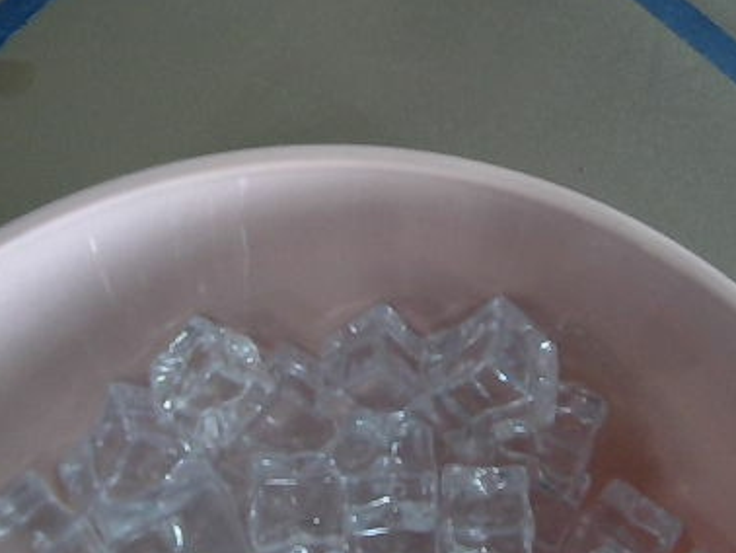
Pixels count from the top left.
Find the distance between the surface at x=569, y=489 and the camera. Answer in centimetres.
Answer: 19.1
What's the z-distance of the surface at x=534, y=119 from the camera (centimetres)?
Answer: 24.6
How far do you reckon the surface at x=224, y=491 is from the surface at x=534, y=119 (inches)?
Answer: 5.1
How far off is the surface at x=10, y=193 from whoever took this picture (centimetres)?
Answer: 24.3
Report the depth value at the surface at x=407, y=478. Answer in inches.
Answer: 7.3
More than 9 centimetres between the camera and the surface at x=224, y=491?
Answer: Yes
